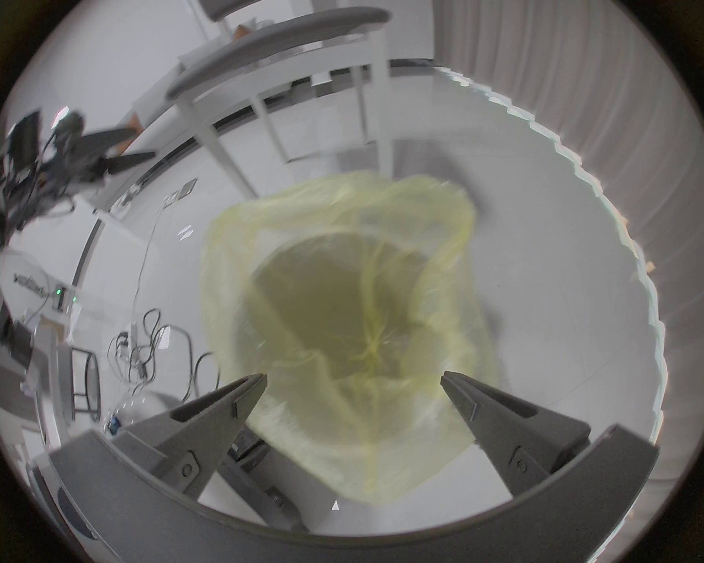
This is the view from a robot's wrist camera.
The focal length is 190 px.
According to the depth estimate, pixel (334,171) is 617 mm from the camera.
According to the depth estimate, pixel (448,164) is 547 mm from the camera.
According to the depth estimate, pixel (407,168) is 562 mm from the camera.
